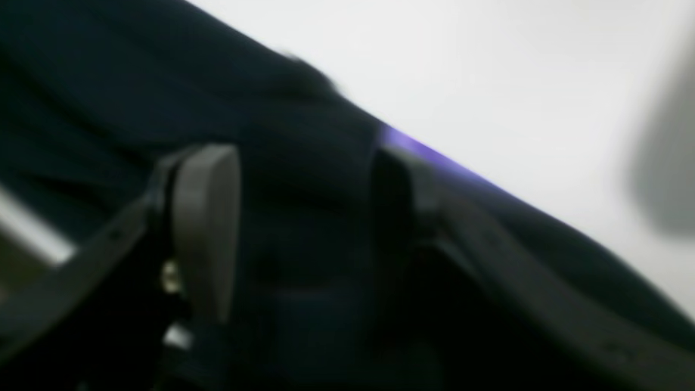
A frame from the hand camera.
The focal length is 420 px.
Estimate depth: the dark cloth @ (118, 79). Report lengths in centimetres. 24cm
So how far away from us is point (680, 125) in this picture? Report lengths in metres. 0.21m
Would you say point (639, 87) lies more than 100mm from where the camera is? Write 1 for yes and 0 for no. 1
